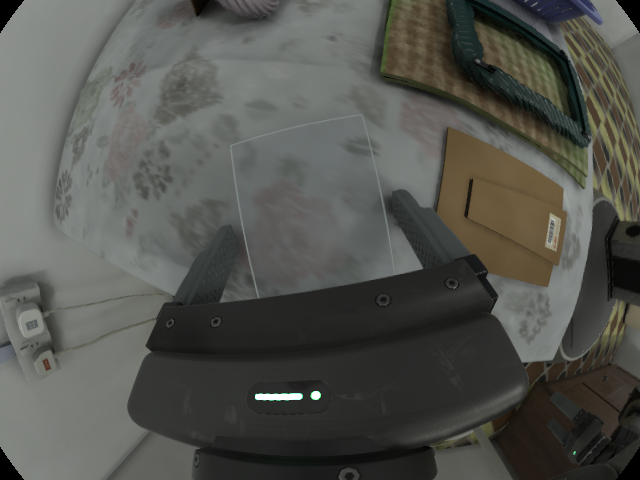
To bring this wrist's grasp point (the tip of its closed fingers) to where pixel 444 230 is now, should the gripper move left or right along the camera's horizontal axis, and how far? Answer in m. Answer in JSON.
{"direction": "right", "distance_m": 0.064}

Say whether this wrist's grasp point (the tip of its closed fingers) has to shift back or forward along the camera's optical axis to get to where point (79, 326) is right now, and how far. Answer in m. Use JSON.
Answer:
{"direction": "forward", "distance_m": 0.112}

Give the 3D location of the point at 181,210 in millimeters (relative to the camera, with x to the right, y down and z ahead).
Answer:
(-115, -24, 166)

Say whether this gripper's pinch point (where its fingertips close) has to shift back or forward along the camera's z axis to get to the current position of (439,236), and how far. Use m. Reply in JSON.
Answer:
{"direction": "back", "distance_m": 0.059}

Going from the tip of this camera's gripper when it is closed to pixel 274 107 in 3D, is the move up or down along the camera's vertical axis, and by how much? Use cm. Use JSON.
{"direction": "up", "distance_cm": 8.8}

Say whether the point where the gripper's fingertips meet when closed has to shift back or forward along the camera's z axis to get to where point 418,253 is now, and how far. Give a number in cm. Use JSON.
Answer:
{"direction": "back", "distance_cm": 4.0}

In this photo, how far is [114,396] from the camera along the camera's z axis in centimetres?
33.4

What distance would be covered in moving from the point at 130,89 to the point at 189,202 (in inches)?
7.31

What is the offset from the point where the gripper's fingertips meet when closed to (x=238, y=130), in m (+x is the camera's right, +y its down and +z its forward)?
(-0.058, -0.071, 0.005)

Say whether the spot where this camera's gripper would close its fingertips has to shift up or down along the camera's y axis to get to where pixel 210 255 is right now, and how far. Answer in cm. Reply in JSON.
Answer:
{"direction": "down", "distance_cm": 2.3}

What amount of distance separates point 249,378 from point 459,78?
0.739 feet

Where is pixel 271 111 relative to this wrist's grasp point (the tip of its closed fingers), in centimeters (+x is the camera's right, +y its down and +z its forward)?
(-3.1, -8.5, 0.2)

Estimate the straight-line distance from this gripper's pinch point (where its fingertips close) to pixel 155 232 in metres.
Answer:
0.144

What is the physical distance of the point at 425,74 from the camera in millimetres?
130

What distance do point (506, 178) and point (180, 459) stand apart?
40.36 inches

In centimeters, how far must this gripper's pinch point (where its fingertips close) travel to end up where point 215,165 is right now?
8.9

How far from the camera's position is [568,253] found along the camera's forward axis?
14.1 cm

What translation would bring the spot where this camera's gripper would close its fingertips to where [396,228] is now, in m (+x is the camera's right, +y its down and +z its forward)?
(0.059, 0.006, 0.003)

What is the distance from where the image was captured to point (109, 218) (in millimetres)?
175

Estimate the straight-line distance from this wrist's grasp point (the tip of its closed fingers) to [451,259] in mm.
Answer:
94
